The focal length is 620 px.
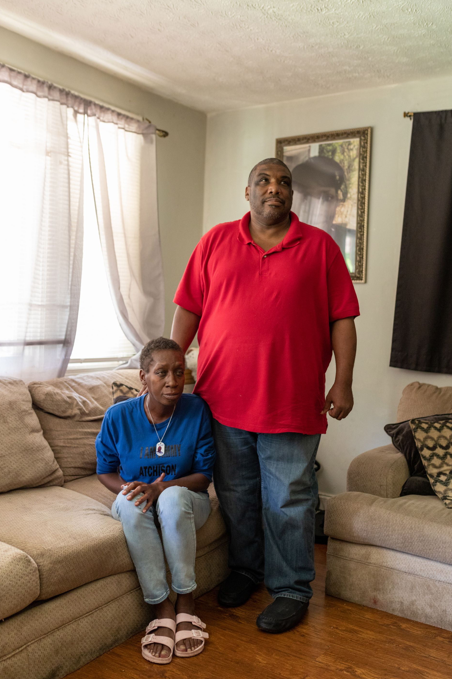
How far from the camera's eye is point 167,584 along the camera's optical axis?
202 centimetres

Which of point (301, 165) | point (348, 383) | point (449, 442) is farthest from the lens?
point (301, 165)

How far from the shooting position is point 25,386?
2.63 meters

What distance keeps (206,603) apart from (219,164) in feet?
9.24

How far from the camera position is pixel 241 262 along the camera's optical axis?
2.21m

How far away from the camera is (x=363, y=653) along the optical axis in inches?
79.8

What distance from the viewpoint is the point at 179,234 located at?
4.00 metres

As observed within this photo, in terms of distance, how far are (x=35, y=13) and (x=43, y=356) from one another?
1.55m

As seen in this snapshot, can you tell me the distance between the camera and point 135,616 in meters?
2.07

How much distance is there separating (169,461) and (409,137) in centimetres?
231

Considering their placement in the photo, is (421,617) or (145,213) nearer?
(421,617)

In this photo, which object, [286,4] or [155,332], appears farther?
[155,332]

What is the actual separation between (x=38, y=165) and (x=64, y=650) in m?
2.15

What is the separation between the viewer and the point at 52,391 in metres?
2.67

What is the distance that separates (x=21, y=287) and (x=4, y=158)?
1.95 ft

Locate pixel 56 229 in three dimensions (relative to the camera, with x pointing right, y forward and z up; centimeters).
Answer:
(-84, 309, 55)

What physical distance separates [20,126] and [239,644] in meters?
2.41

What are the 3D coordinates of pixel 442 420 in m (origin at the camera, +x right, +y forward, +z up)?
(0.94, 2.69, -0.35)

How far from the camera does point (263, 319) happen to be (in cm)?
215

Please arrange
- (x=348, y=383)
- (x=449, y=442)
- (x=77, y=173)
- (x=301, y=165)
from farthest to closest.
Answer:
(x=301, y=165), (x=77, y=173), (x=449, y=442), (x=348, y=383)

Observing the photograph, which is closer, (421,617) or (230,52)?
(421,617)

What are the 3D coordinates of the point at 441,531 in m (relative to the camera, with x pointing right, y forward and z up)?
(0.77, 2.22, -0.69)

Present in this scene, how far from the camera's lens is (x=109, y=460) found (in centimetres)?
220
